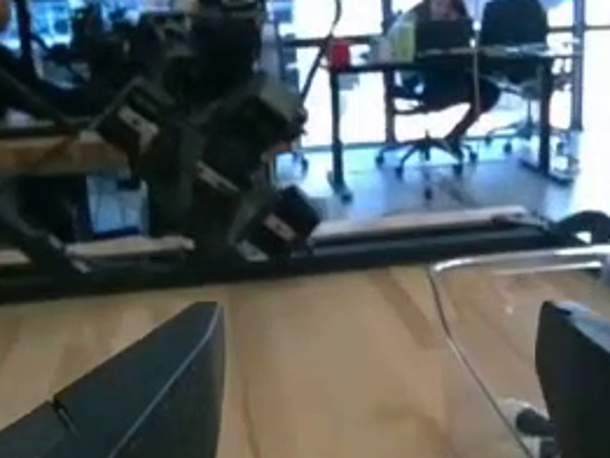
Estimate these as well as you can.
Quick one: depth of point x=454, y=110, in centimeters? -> 422.2 cm
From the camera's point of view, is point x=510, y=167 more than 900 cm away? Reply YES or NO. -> NO
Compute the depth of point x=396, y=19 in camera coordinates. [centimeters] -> 410.4 cm
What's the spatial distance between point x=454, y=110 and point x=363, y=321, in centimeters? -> 372.4 cm
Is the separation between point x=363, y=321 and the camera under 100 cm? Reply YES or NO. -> YES
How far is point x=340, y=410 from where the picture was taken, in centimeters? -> 51.5 cm
